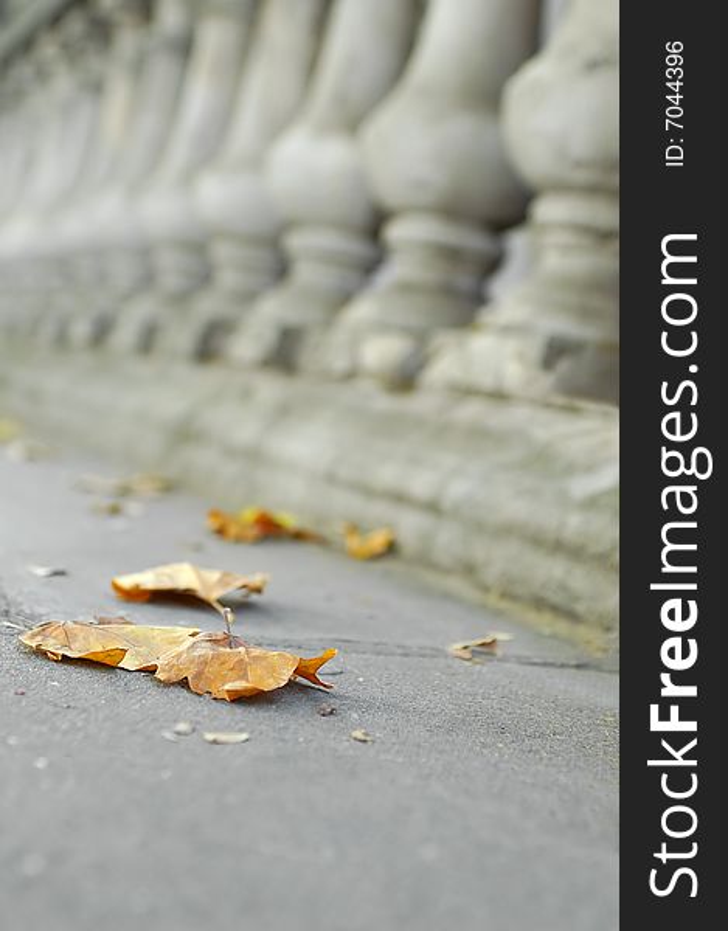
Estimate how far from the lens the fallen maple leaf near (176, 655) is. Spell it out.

Nine hundred thirty-one millimetres

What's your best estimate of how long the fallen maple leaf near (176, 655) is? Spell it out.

One hundred fifty-four millimetres

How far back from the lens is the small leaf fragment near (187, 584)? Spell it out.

One thousand one hundred eight millimetres

